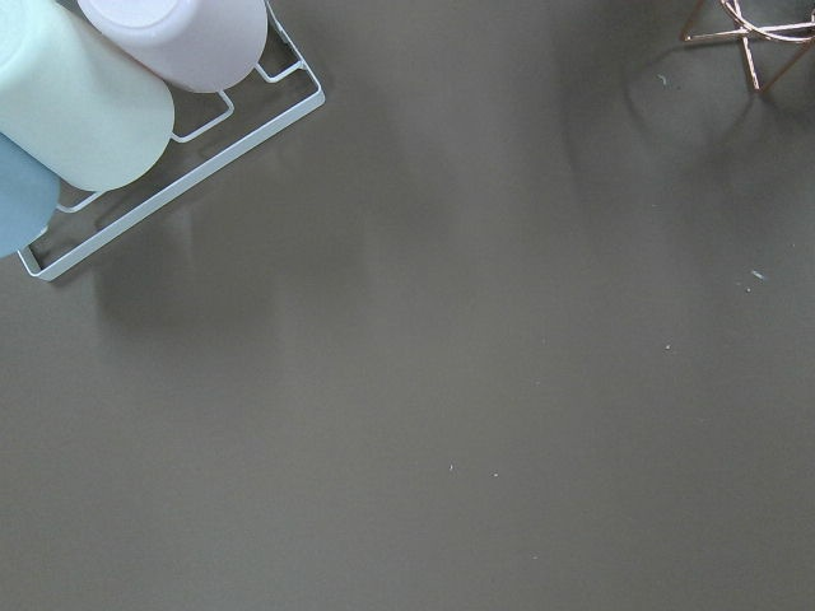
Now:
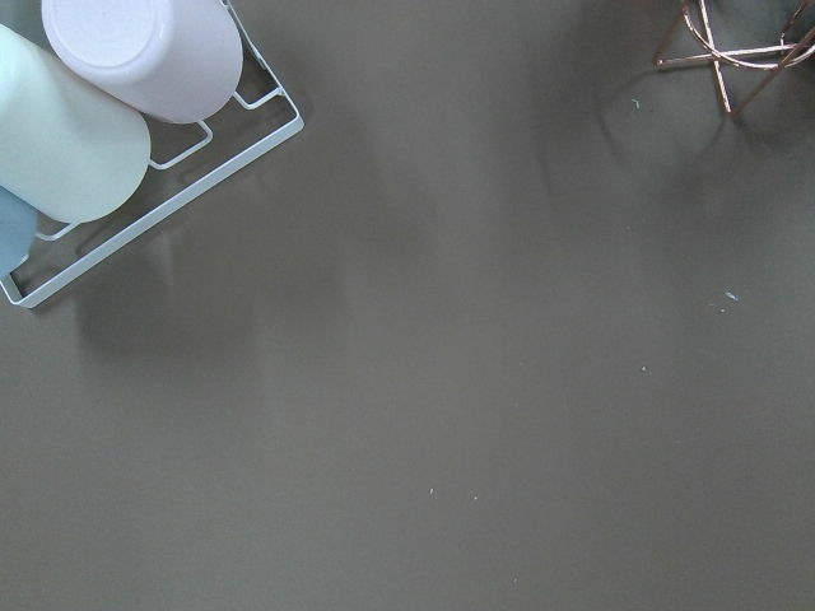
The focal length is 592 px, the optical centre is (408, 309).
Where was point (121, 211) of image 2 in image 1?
[141, 184]
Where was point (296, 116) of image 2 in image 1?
[317, 90]
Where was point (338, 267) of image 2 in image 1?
[358, 243]
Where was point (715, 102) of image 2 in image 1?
[743, 79]
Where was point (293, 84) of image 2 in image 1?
[315, 58]
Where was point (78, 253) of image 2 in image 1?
[97, 226]
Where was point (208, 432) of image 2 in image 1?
[226, 406]
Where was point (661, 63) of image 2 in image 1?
[689, 38]
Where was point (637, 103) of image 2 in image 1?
[664, 80]
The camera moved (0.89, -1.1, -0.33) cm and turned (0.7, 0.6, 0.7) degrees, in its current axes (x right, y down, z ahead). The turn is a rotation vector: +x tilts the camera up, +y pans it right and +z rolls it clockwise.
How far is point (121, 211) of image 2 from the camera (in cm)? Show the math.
Same point in image 1: (141, 184)
Lens distortion: small
Corrected for the turn = (141, 184) rotated by (-0.7, -0.6, -0.7) degrees = (133, 194)
Parallax in y = 194 - 211 = -17 px
Pixels from centre = 194 - 309 = -115 px
Depth = (focal length * move down - pixels from centre * move ahead) / parallax = (592 * (-1.1) - (-115) * (-0.33)) / (-17) = (-651.2 - 37.95) / (-17) = -689.15 / (-17) = 40.5 cm
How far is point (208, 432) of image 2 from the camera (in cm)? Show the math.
Same point in image 1: (226, 406)
Lens distortion: small
Corrected for the turn = (226, 406) rotated by (-0.7, -0.6, -0.7) degrees = (220, 416)
Parallax in y = 416 - 432 = -16 px
Pixels from centre = 416 - 309 = 107 px
Depth = (focal length * move down - pixels from centre * move ahead) / parallax = (592 * (-1.1) - 107 * (-0.33)) / (-16) = (-651.2 - (-35.31)) / (-16) = -615.89 / (-16) = 38.5 cm
